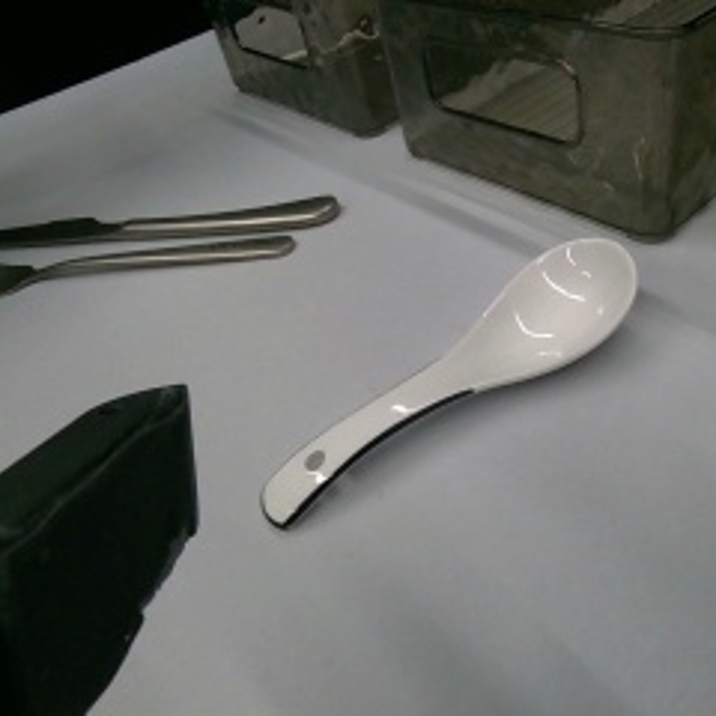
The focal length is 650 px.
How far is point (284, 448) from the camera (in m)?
0.202
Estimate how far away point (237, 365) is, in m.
0.235
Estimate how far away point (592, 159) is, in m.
0.239
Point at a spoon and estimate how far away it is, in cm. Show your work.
Pixel: (559, 308)
Endpoints: (262, 505), (632, 259)
Size in the image = sqrt((632 - 262)**2 + (505 - 259)**2) = 444 px
Actual size ~ 13.4 cm
Distance from the camera = focal length * actual size / size in the image = 650 * 13.4 / 444 = 19.6 cm
